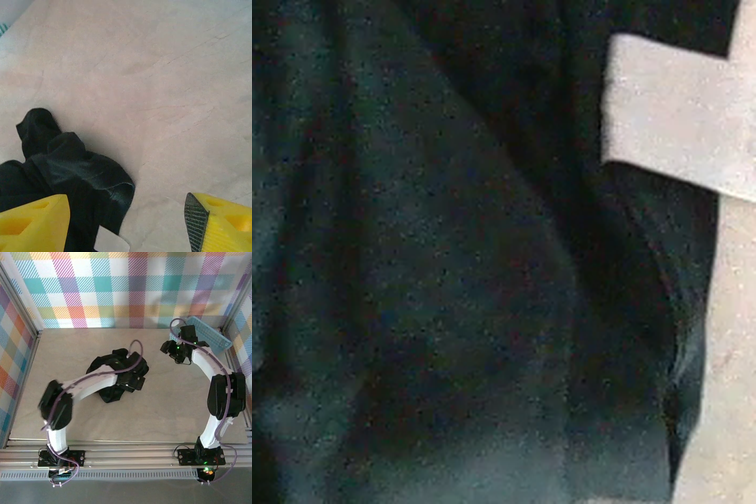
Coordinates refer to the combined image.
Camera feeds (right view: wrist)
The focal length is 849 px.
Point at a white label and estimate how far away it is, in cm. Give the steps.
Location: (712, 124)
Endpoints: (691, 182), (719, 58)
Size in the image = √((719 - 691)² + (182 - 58)²) = 127 px
Physical size ≈ 2.9 cm
Distance from the camera = focal length × physical size / size in the image = 849 × 2.9 / 127 = 19.4 cm
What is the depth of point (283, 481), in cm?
16.8
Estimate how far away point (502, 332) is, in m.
0.169
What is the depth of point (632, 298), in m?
0.183
